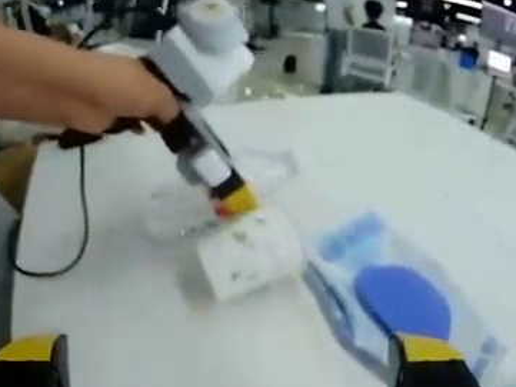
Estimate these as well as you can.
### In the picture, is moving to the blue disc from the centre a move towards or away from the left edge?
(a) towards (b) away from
(b) away from

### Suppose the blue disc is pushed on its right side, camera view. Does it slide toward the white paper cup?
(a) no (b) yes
(b) yes

